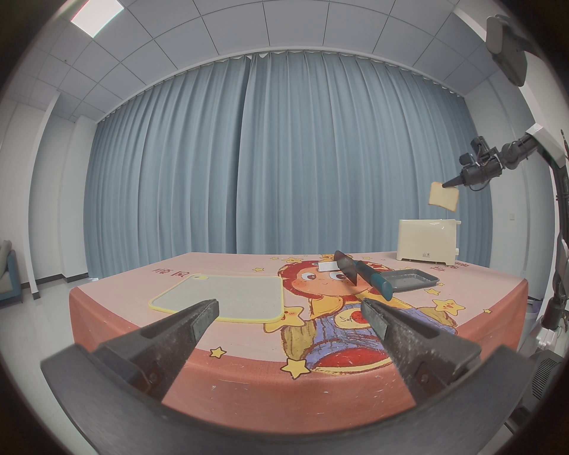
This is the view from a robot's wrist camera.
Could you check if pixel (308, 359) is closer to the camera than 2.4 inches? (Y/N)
N.
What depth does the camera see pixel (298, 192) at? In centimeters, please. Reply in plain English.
The depth of pixel (298, 192) is 117 centimeters.
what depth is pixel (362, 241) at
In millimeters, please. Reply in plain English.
In camera coordinates, pixel (362, 241) has a depth of 1148 millimeters.
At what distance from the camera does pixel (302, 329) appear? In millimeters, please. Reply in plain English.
The distance from the camera to pixel (302, 329) is 191 millimeters.
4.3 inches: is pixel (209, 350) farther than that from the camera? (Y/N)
Y.
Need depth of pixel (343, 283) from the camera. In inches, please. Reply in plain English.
Looking through the camera, pixel (343, 283) is about 14 inches away.
